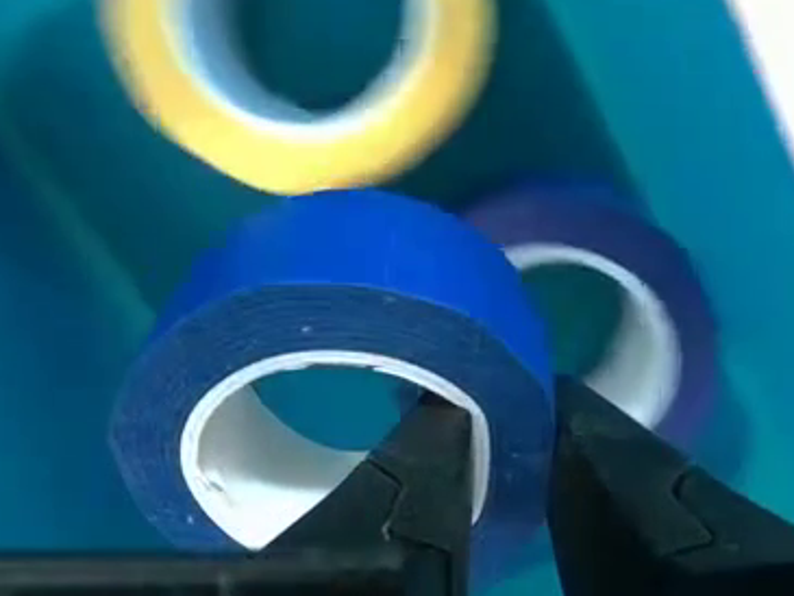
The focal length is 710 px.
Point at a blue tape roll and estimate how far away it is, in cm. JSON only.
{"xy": [562, 222], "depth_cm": 12.9}
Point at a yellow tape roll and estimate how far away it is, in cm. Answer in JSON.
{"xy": [292, 151], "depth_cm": 12.0}
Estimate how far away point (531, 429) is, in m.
0.091
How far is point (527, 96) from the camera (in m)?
0.139
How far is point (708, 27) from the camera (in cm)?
13.2
